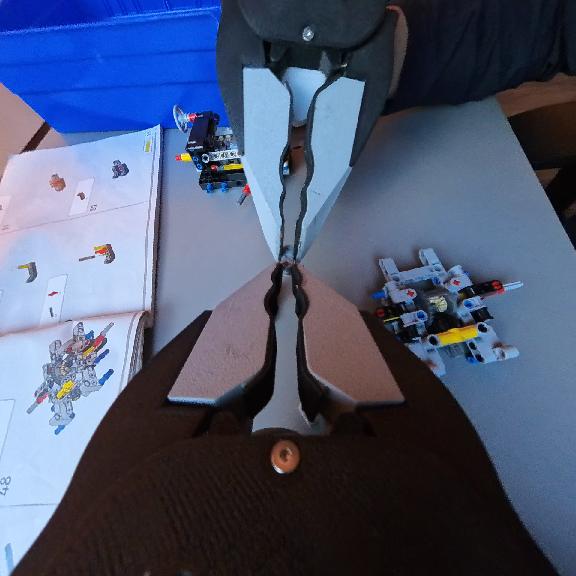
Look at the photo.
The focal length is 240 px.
range to the spot at (281, 572): 3.7 cm
depth excess of the grey table seen at (406, 193) over the spot at (195, 348): 15.1 cm
the spot at (40, 423) vs the spot at (78, 270) nearer: The spot at (40, 423)
